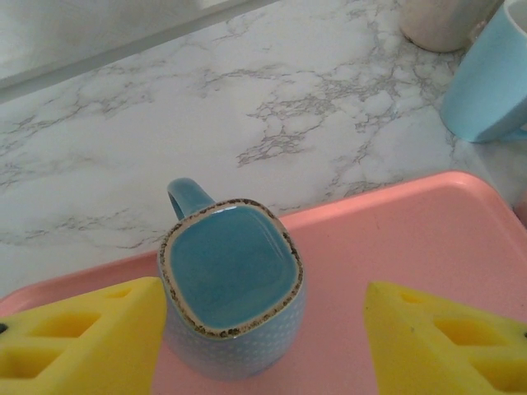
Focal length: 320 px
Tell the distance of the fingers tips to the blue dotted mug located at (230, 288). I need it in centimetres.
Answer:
It's 2.4 cm.
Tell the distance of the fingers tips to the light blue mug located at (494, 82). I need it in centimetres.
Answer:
It's 26.5 cm.
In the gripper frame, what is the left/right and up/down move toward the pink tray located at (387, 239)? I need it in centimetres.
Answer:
The gripper should go 9.2 cm to the right and 7.7 cm down.
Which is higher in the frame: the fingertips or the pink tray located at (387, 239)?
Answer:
In the frame, the pink tray located at (387, 239) appears higher than the fingertips.
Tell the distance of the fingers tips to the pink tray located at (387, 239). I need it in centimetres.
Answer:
It's 17.7 cm.
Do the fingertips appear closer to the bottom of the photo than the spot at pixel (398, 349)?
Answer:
No.
